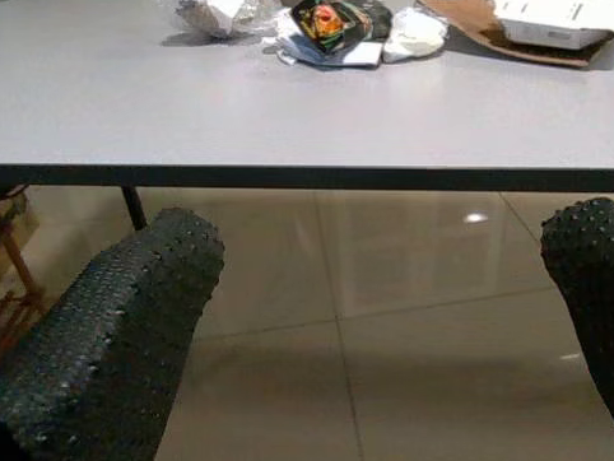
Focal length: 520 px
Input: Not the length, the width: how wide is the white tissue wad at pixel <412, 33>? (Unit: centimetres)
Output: 4.5cm
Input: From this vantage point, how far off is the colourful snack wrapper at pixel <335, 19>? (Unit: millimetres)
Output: 408mm
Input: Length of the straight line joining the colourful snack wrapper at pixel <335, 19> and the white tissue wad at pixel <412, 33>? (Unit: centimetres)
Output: 6.7cm
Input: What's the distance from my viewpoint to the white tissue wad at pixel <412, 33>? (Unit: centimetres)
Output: 43.0cm
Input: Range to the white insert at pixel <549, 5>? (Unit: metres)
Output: 0.411m
